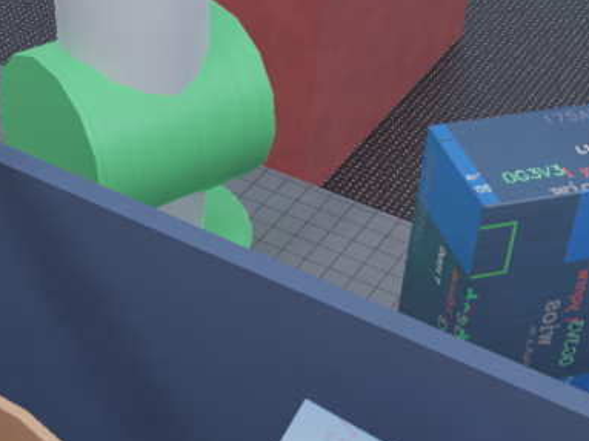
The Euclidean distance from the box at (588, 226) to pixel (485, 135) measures 6.2cm.
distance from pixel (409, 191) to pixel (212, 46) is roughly 127.9cm
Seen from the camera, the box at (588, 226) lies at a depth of 67.9cm.
